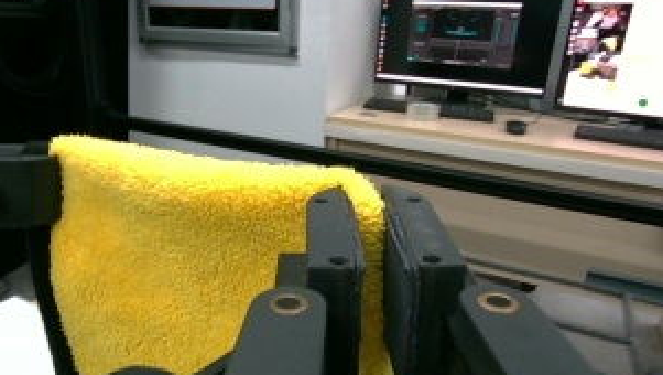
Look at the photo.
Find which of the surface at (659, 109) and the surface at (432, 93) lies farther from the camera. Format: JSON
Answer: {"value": "surface at (432, 93)"}
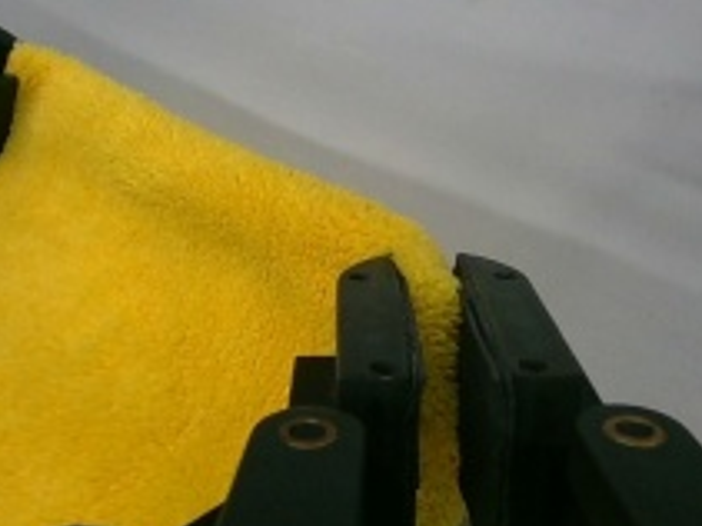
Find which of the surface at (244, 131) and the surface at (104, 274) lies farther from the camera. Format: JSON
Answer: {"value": "surface at (244, 131)"}
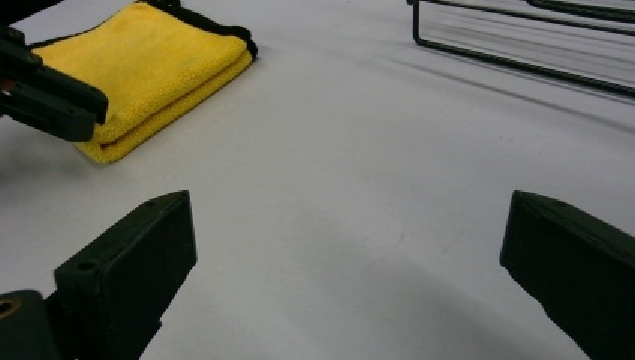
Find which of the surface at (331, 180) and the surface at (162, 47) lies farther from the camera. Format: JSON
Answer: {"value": "surface at (162, 47)"}
